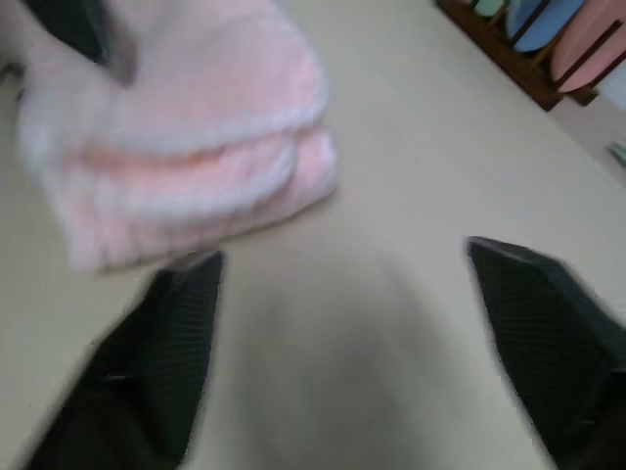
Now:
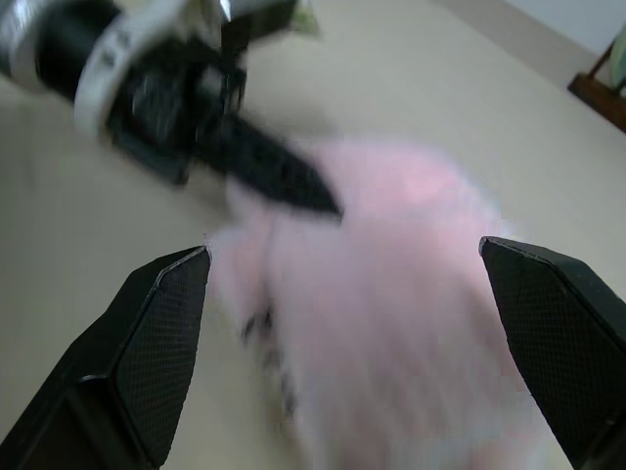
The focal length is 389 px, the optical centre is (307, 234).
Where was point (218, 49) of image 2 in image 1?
out of view
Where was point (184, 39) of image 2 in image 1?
out of view
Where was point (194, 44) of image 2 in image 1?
out of view
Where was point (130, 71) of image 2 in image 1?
out of view
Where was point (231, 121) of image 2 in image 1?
out of view
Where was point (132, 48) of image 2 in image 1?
out of view
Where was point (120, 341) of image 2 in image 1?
on the gripper
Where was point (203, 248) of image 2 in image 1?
on the gripper
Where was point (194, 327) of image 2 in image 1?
on the gripper
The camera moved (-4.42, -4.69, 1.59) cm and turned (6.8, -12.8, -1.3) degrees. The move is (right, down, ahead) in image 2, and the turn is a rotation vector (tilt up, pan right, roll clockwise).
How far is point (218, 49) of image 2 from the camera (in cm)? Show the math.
Match in image 1: out of view, so can't triangulate
Depth by eye: about 16.5 cm
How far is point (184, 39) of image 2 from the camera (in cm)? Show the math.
Match in image 1: out of view, so can't triangulate
Depth by eye: about 16.0 cm
